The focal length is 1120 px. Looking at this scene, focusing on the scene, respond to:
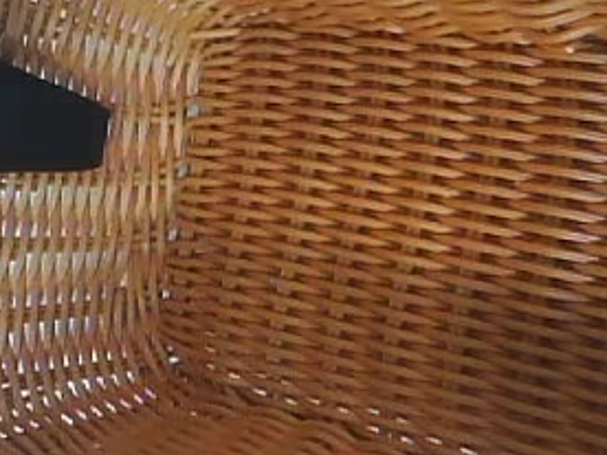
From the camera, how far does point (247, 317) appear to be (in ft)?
1.166

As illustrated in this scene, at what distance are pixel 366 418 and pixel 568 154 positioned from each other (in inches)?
3.83

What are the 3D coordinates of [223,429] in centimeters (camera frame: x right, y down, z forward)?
(-2.4, 6.2, 33.9)

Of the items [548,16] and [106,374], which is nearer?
[548,16]

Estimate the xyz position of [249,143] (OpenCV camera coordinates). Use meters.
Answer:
(-0.017, -0.027, 0.358)

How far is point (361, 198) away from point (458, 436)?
0.246 feet

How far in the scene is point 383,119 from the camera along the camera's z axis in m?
0.328

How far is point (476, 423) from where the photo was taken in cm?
30.2

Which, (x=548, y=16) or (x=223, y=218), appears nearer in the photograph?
(x=548, y=16)

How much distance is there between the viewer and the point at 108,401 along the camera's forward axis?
14.25 inches

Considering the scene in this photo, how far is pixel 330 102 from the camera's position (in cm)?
34.0

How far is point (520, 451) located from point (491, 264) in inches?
1.98

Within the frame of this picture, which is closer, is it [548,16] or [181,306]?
[548,16]

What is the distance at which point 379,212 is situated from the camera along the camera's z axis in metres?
0.327

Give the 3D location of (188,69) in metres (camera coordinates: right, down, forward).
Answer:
(-0.039, -0.053, 0.375)

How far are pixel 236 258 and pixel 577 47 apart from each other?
0.425 feet

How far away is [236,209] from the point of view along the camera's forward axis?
360 mm

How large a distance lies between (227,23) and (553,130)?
4.95 inches

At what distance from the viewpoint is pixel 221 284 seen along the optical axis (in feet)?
1.198

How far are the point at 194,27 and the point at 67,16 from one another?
0.142 ft

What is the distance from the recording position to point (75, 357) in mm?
365
